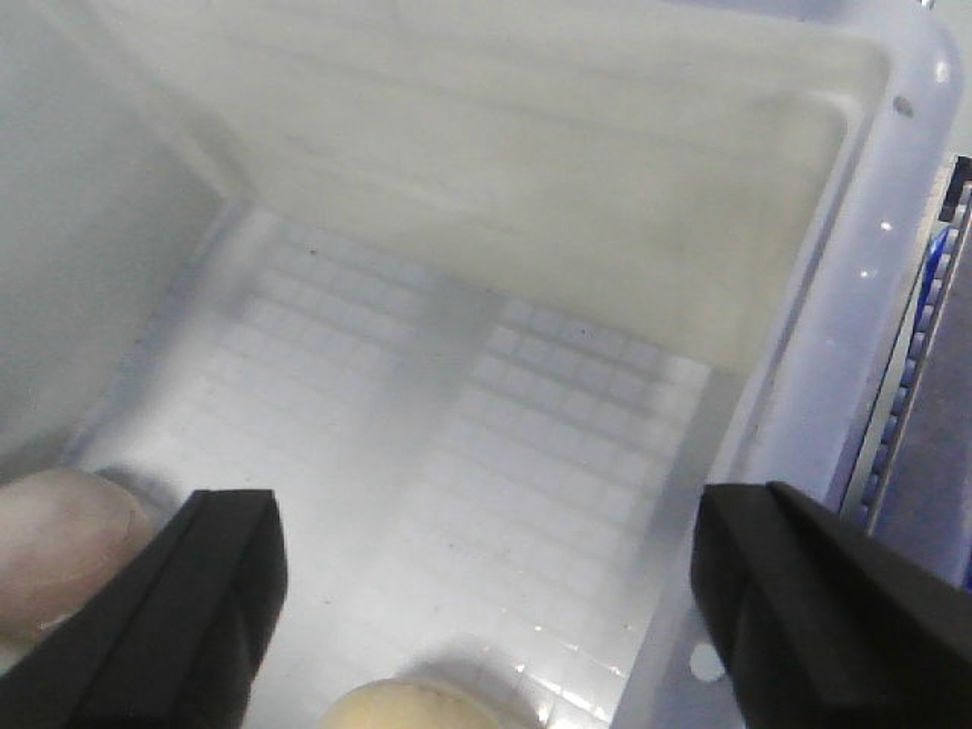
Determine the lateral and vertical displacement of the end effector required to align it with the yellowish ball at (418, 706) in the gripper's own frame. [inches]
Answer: left 0.9 in, down 5.8 in
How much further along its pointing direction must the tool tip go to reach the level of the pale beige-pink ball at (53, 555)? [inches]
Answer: 6.8 in
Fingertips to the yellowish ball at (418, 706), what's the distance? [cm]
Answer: 18.2 cm
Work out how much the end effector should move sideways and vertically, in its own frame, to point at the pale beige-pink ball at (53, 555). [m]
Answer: left 0.184 m, down 0.132 m
